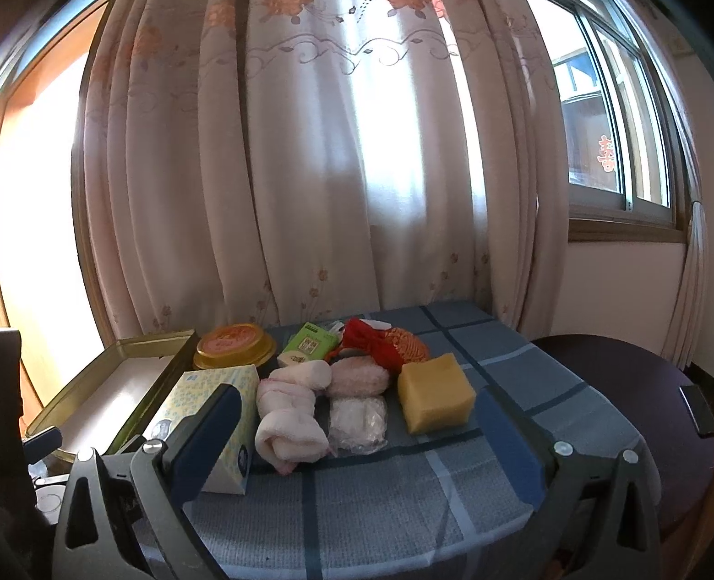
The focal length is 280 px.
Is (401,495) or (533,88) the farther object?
(533,88)

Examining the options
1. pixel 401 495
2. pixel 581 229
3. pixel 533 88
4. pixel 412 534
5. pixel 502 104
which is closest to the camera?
pixel 412 534

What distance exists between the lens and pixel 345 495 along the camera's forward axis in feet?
0.570

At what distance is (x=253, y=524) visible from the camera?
14.7cm

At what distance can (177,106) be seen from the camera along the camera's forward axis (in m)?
0.339

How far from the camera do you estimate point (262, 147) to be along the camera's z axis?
1.291ft

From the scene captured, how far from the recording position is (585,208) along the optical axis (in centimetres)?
62.2

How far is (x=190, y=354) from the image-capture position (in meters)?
0.340

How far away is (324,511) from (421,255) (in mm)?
432

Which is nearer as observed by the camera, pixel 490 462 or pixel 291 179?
pixel 490 462

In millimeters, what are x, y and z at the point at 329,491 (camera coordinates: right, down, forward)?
(-21, 155, 178)

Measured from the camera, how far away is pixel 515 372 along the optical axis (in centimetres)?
29.8

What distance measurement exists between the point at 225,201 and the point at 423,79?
0.398m

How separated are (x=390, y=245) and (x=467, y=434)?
0.342 metres

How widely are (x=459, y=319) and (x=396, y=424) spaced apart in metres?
0.265

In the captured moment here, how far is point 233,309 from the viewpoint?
0.466 meters

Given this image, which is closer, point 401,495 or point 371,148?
point 401,495

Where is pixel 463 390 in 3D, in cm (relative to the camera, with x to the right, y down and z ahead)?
(9.6, 8.9, 23.0)

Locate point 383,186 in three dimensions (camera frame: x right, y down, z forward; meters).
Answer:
(0.044, -0.176, 0.457)

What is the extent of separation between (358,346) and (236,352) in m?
0.153

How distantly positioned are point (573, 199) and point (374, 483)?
90.1 centimetres

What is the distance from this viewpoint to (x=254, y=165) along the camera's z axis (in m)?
0.403

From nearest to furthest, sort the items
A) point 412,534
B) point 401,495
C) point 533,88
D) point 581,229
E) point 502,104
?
point 412,534 → point 401,495 → point 502,104 → point 533,88 → point 581,229
